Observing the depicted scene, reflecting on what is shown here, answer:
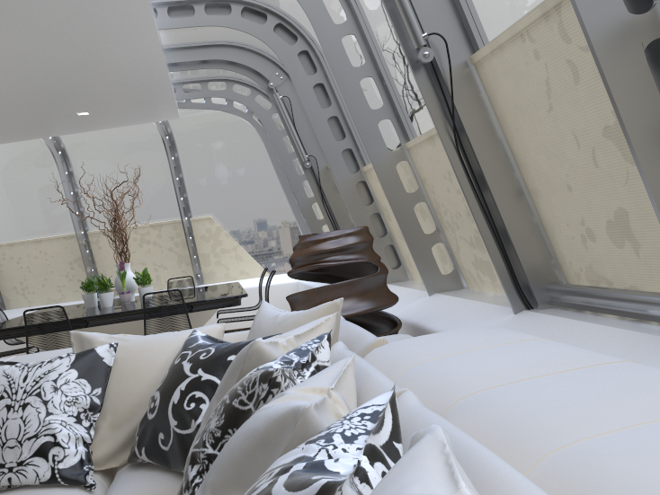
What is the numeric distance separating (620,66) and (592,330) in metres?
1.16

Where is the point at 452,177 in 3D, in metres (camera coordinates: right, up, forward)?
(0.71, 0.40, 4.56)

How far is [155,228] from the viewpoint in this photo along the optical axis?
38.6 ft

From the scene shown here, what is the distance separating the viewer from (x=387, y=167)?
206 inches

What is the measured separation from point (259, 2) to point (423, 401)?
541 cm

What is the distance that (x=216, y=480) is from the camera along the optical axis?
4.84 ft

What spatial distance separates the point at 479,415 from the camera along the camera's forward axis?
1496mm

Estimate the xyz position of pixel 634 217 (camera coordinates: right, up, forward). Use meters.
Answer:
(1.09, 0.11, 2.82)

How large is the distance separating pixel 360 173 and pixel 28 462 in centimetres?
445

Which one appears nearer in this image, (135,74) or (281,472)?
(281,472)

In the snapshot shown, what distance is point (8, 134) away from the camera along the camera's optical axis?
31.9ft

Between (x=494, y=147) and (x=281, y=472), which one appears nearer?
(x=281, y=472)

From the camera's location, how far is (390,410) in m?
1.38

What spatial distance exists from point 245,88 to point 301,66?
3.50 m

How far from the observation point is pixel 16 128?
9.37m

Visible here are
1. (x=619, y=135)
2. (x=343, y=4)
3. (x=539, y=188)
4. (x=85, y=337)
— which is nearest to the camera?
(x=619, y=135)

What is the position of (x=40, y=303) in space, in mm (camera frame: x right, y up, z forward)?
(-4356, -844, 12236)

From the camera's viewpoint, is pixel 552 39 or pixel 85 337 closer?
pixel 552 39

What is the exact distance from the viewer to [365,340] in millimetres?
2694

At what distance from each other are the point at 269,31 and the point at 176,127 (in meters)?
4.88

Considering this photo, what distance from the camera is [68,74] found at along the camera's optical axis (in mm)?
7113

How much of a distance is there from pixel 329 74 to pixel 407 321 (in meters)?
2.66

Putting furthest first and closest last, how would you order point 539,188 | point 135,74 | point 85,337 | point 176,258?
point 176,258
point 135,74
point 539,188
point 85,337
